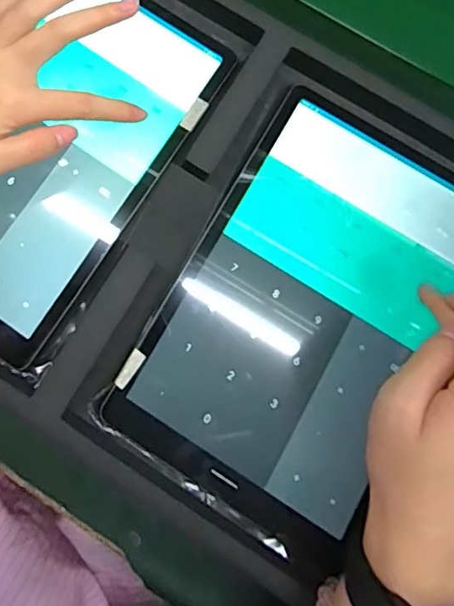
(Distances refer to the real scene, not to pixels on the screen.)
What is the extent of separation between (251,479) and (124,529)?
0.280ft

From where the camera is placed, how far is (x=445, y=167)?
0.365m

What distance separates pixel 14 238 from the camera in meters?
0.310

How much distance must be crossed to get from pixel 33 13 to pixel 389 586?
0.331m

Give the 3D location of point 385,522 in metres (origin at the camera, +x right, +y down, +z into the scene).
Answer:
(0.069, 0.093, 0.287)

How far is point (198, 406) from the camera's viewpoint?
337 millimetres

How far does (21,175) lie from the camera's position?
307 mm

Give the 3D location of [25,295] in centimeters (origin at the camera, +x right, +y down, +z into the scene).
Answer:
(-12.7, -0.6, 31.3)

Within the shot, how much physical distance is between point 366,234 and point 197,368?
14.0 cm

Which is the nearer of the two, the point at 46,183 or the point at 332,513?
the point at 46,183

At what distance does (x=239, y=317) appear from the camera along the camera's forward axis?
339 mm

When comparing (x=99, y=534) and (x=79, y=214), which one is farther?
(x=99, y=534)

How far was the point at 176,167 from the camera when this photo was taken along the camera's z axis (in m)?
0.330

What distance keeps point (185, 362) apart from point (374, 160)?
184 millimetres

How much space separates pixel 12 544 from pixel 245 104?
0.945 ft

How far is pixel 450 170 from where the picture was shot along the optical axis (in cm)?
36.5

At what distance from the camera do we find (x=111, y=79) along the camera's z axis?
12.40 inches

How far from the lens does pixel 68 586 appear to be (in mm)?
325

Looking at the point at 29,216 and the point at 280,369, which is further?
the point at 280,369

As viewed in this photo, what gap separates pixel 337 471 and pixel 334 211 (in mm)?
156

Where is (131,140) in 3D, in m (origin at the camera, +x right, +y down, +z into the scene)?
(-0.063, -0.109, 0.320)
